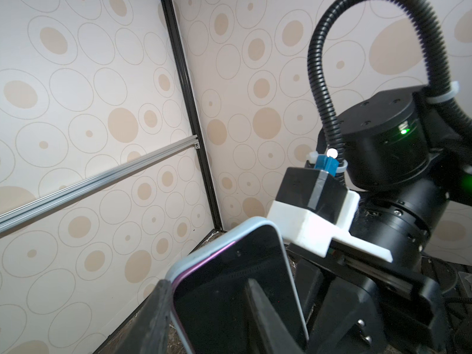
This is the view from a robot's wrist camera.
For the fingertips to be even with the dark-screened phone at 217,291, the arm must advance 0.008 m.
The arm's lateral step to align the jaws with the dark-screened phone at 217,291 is 0.007 m right.
